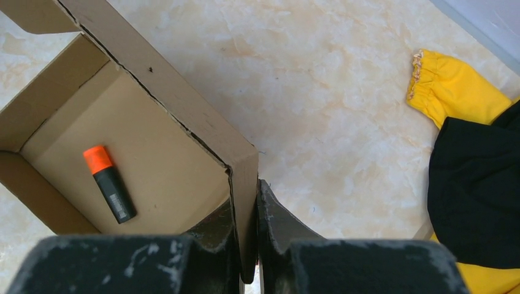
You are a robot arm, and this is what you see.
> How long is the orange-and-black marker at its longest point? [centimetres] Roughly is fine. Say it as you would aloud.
ten centimetres
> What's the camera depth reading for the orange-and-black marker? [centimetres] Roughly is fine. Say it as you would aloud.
thirty-four centimetres
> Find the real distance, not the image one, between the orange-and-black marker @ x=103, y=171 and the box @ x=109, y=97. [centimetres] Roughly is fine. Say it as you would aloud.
ten centimetres
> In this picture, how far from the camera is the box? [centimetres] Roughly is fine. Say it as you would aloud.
thirty-seven centimetres
